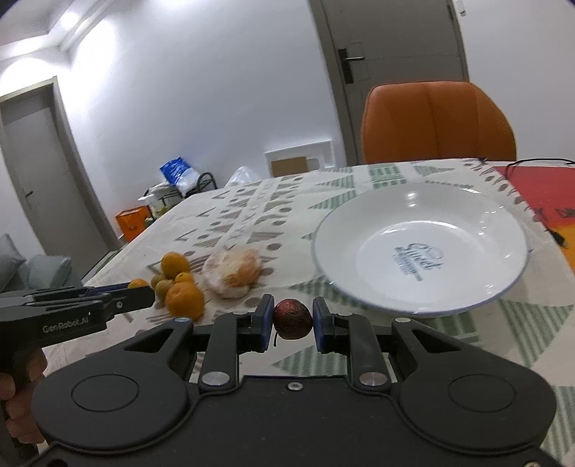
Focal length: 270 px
Query: What distance is the dark red fruit located at column 292, row 319 from the camera at?
A) 4.7 in
B) 6.7 in
Result: A
Query: The white plate located at column 421, row 248 is how far from the dark red fruit located at column 292, row 319?
A) 7.6 in
B) 5.3 in
Result: A
Query: Which is the more distant of the surface at column 291, row 264 and the surface at column 328, row 153?
A) the surface at column 291, row 264
B) the surface at column 328, row 153
Result: B
Query: For the log: distance between the surface at column 291, row 264 and the surface at column 339, row 305?
A) 3.4 in
B) 5.3 in
Result: A
Query: Estimate depth: the white plate located at column 421, row 248.
A) 18.1 in
B) 10.2 in
Result: B
Query: Estimate the distance from the camera to the surface at column 327, row 142.
A) 111.2 in
B) 65.1 in
Result: B
Query: In this picture, how far from the camera is the surface at column 339, row 305?
A) 9.0 in
B) 4.3 in
C) 18.8 in
D) 2.1 in
Result: A
Query: how about the surface at column 454, row 222, is it farther than 21 in from the camera
A) Yes
B) No
Result: B
